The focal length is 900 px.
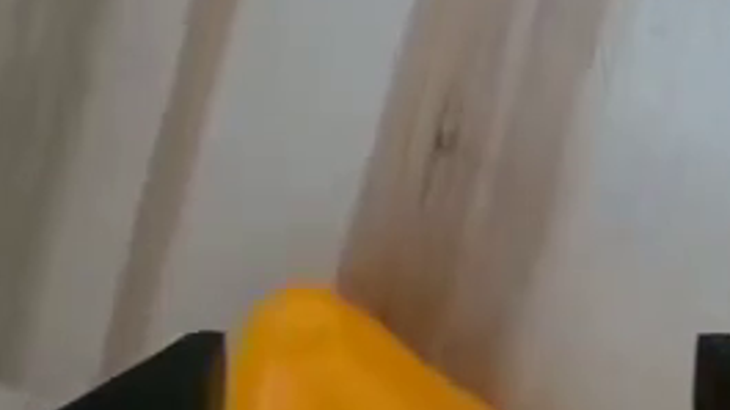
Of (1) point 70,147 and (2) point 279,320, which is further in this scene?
(1) point 70,147

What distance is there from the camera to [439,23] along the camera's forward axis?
185 mm

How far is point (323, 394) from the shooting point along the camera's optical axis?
0.514ft

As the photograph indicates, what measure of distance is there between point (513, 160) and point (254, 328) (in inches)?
2.53

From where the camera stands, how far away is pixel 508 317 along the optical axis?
7.63 inches

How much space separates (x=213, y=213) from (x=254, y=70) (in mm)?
32

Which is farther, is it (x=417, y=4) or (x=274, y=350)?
(x=417, y=4)

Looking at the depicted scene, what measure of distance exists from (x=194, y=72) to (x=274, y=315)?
56 mm

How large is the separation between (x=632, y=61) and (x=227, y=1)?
0.276 ft

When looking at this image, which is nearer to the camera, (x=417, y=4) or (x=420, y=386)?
(x=420, y=386)

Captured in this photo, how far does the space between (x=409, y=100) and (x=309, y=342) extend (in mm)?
57

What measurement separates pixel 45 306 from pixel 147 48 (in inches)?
2.40

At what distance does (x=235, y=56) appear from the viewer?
0.614ft

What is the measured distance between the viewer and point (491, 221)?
19.1 cm

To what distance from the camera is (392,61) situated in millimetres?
186

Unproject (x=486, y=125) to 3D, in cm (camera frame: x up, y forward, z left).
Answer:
(1.7, 18.8, -2.5)

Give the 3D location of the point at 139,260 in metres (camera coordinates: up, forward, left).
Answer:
(-0.012, 0.195, 0.049)

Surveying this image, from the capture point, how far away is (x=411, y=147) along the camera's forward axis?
0.620 ft

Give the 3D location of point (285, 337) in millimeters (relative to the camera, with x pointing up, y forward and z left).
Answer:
(-24, 162, 14)

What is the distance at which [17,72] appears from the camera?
0.189m

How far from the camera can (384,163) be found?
0.622 feet
